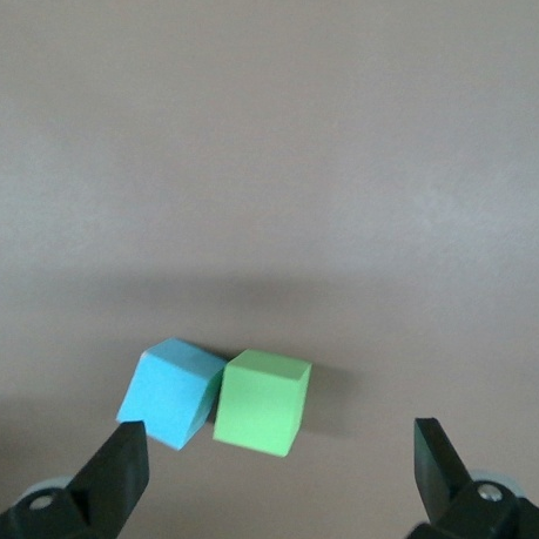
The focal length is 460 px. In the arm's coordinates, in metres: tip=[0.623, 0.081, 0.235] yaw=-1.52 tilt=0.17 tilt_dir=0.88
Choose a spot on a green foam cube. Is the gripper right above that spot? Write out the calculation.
Green foam cube: at (263, 392)
Where the gripper would land: (330, 326)
Gap right in the image ≈ -0.046 m
Gap up in the image ≈ -0.041 m
Image right, in the arm's axes = (cos(yaw), sin(yaw)) = (cos(-1.52), sin(-1.52)) = (0.051, -0.999)
Image up, in the arm's axes = (-sin(yaw), cos(yaw)) = (0.999, 0.051)
Move = gap right · image right + gap up · image up = -0.046 · (0.051, -0.999) + (-0.041) · (0.999, 0.051) = (-0.043, 0.044) m
Target = tip + move = (0.623, 0.081) + (-0.043, 0.044) = (0.580, 0.125) m
Length of the move = √((-0.043)² + 0.044²) = 0.062 m
Lined up (within 0.02 m)? 0.062 ≥ 0.02, so no
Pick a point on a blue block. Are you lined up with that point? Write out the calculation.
Blue block: at (174, 386)
Where the gripper would land: (330, 326)
Gap right in the image ≈ -0.118 m
Gap up in the image ≈ -0.038 m
Image right, in the arm's axes = (cos(yaw), sin(yaw)) = (cos(-1.52), sin(-1.52)) = (0.051, -0.999)
Image up, in the arm's axes = (-sin(yaw), cos(yaw)) = (0.999, 0.051)
Move = gap right · image right + gap up · image up = -0.118 · (0.051, -0.999) + (-0.038) · (0.999, 0.051) = (-0.044, 0.116) m
Target = tip + move = (0.623, 0.081) + (-0.044, 0.116) = (0.579, 0.197) m
Length of the move = √((-0.044)² + 0.116²) = 0.124 m
Lined up (within 0.02 m)? 0.124 ≥ 0.02, so no
